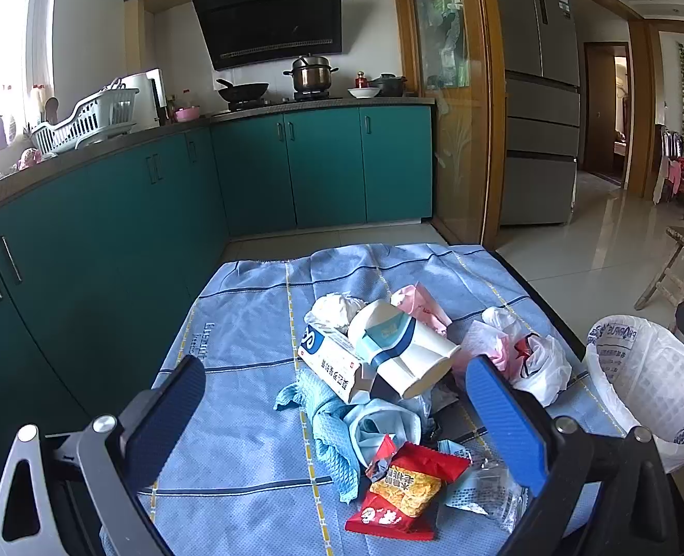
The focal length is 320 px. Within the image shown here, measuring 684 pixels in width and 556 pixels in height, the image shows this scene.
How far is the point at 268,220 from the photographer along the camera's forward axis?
6.121 feet

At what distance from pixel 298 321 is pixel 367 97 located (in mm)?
1604

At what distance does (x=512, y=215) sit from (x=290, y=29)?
1869 mm

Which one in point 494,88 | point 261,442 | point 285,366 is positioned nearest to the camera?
point 261,442

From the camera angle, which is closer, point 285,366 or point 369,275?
point 285,366

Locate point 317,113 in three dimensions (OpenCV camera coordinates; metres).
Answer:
(-0.129, -0.901, 1.579)

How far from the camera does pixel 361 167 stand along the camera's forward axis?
5.768ft

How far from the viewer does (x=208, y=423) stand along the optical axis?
0.29 meters

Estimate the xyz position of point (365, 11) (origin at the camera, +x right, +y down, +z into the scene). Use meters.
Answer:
(0.178, -1.890, 1.670)

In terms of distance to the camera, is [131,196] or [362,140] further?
[362,140]

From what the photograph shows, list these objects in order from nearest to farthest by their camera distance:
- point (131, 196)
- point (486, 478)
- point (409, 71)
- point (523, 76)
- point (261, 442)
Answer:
point (486, 478), point (261, 442), point (131, 196), point (523, 76), point (409, 71)

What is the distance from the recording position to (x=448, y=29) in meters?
1.20

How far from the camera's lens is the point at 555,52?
124.5cm

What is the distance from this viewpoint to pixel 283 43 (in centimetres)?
165.9

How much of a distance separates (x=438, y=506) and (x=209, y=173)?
1.73 metres

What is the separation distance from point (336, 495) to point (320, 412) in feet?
0.26

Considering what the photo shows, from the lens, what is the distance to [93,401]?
54.7cm

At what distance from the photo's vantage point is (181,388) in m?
0.09

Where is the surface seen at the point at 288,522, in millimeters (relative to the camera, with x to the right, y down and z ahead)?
(-43, 203, 203)

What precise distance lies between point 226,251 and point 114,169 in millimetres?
1106

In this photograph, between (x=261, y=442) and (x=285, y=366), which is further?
(x=285, y=366)

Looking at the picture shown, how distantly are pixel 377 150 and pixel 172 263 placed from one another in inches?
49.41

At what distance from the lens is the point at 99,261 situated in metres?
0.65
